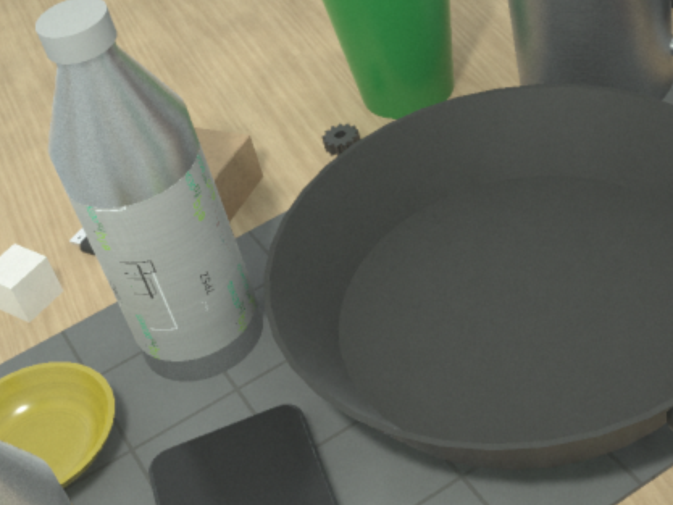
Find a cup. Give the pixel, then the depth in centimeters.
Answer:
(388,5), 67.0 centimeters

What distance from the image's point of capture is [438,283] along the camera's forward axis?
616 mm

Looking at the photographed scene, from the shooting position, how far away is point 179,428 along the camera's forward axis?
0.590 metres

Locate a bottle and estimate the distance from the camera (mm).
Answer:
[146, 199], 534 mm

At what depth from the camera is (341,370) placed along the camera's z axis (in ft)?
1.910

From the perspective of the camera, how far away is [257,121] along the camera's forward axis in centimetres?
76.4

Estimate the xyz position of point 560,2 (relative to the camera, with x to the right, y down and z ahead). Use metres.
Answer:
(0.117, -0.131, 0.636)

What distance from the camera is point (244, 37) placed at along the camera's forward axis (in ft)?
2.754

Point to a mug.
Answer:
[604,5]

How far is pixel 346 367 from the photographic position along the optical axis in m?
0.589

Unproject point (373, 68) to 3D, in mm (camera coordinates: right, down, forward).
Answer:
(21, -106, 708)

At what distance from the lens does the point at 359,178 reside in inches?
25.37

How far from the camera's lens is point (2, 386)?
2.001 ft
